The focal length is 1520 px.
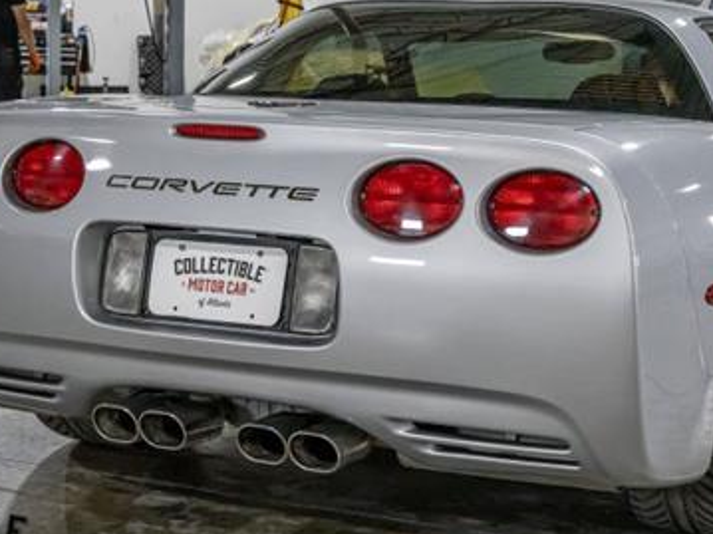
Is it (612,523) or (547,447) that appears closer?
(547,447)

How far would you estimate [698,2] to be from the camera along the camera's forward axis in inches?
532

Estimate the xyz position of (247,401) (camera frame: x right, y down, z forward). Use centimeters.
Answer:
(-19, 24, 268)

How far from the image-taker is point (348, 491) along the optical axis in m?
3.21

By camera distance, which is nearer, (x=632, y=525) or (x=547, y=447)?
(x=547, y=447)

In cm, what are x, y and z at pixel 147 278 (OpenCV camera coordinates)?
(-36, 2, 266)

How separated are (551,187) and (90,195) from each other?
825 millimetres

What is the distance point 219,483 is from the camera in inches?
128

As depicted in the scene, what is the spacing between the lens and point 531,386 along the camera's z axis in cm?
243

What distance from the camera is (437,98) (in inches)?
130

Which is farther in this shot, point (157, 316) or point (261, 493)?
point (261, 493)

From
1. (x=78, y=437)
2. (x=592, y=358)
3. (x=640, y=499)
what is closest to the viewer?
(x=592, y=358)

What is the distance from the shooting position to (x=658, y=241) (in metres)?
2.44

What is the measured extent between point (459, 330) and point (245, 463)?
111cm

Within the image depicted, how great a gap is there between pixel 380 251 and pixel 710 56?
1.18 m

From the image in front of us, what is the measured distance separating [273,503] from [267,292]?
2.30 feet

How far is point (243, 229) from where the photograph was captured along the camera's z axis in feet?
8.40

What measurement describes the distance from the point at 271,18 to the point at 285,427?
1428cm

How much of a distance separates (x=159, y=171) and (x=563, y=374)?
2.60ft

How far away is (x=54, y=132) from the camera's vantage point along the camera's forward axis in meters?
2.78

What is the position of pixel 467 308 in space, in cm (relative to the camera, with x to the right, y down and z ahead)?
(18, 7, 242)

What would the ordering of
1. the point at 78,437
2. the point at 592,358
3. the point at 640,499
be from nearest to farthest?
1. the point at 592,358
2. the point at 640,499
3. the point at 78,437

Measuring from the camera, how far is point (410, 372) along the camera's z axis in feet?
8.11
